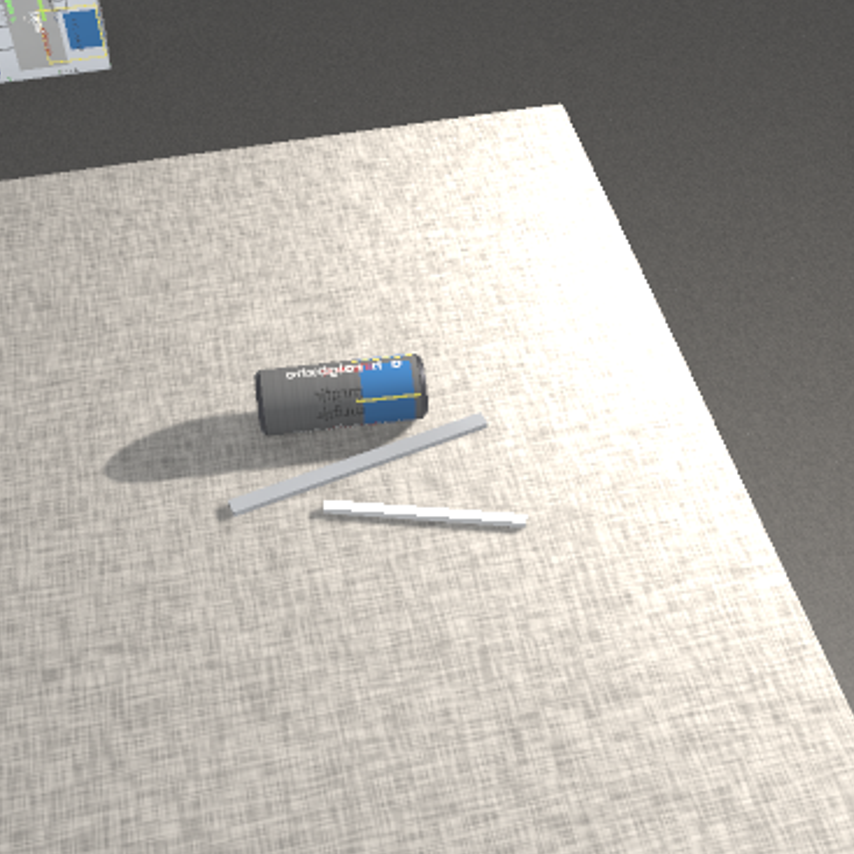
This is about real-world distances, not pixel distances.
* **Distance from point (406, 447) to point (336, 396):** 2.7 inches
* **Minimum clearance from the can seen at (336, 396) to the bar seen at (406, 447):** 0.4 inches
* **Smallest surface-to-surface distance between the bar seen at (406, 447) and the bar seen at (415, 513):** 0.7 inches
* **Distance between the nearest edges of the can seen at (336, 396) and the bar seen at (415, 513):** 2.6 inches
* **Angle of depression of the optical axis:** 48°
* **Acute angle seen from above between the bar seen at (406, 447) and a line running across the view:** 25°
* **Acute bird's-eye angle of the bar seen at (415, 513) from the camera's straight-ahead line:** 83°
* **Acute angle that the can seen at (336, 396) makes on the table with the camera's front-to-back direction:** 83°
